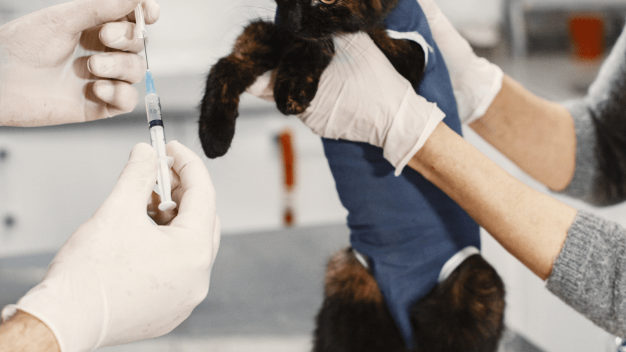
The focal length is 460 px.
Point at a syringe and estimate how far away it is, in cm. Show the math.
Pixel: (155, 126)
Edges: (138, 5), (168, 208)
Apparent span = √((168 - 138)² + (208 - 5)²) = 205 px
Real span ≈ 15.1 cm
Depth = focal length × real span / apparent span = 460 × 15.1 / 205 = 33.9 cm
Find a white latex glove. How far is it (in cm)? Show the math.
Pixel: (365, 102)
Edges: (268, 72), (431, 132)
Apparent span = √((431 - 268)² + (132 - 72)²) = 174 px
Real span ≈ 15.4 cm
Depth = focal length × real span / apparent span = 460 × 15.4 / 174 = 40.7 cm
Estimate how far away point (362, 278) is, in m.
0.462
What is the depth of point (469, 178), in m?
0.386
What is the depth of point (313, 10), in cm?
38.2
